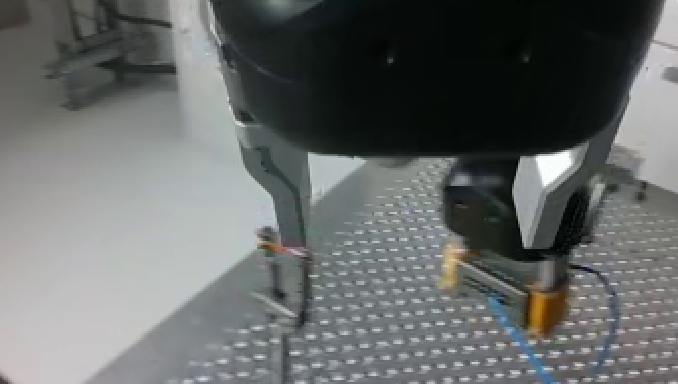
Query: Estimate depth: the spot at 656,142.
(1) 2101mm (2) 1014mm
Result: (2) 1014mm
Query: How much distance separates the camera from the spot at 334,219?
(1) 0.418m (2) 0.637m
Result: (2) 0.637m
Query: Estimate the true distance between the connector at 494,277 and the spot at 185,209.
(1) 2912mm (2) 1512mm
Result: (2) 1512mm
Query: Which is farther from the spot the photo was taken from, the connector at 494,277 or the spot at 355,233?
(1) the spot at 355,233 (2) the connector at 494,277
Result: (1) the spot at 355,233
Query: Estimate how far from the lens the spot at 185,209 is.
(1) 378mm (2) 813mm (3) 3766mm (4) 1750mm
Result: (4) 1750mm
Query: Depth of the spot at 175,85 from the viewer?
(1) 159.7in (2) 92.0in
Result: (2) 92.0in
